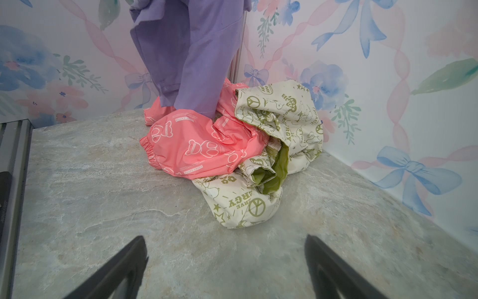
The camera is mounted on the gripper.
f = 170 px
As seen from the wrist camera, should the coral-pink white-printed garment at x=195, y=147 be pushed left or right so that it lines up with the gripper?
right
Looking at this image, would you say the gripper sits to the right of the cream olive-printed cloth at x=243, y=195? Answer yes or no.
no
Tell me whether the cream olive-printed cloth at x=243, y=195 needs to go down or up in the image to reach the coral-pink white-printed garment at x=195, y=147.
up
